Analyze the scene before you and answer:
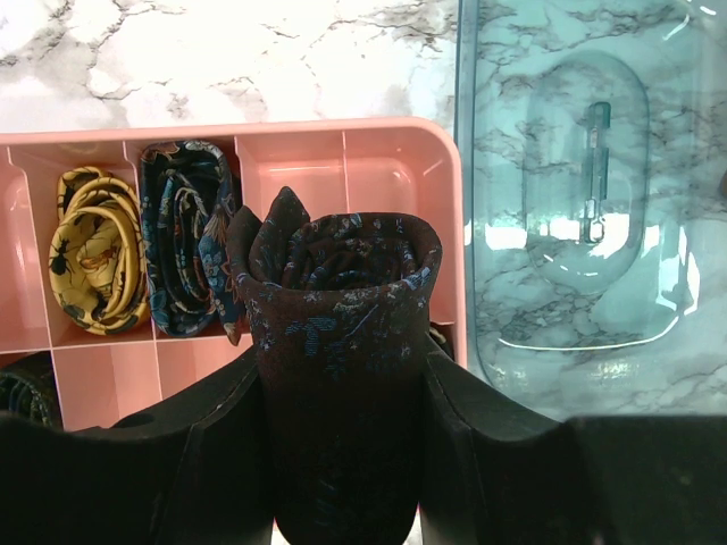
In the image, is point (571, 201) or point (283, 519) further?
point (571, 201)

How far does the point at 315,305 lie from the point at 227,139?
193mm

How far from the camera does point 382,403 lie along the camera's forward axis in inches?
3.84

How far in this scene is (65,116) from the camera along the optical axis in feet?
1.012

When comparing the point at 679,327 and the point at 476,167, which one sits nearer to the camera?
the point at 476,167

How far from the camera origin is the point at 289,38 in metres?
0.311

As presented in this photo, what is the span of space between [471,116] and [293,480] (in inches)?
11.67

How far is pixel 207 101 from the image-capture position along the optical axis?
12.29 inches

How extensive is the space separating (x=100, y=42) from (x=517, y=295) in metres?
0.353

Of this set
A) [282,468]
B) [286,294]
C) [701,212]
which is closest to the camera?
[286,294]

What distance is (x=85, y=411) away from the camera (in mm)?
277

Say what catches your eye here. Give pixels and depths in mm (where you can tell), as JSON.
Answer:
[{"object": "rolled dark brown tie", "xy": [341, 307]}, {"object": "dark blue patterned coil", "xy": [181, 244], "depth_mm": 280}, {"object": "pink divided tray", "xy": [341, 127], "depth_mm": 243}, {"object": "yellow coiled tie", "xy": [95, 267]}]

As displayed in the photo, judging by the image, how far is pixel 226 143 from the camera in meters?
0.254

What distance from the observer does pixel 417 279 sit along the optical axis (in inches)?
3.71

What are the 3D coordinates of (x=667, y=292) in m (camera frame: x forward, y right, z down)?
(0.360, 0.246, 0.012)

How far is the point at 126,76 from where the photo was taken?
307 millimetres

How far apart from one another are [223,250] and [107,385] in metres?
0.152

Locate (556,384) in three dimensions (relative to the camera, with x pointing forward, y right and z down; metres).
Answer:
(0.362, 0.155, 0.087)
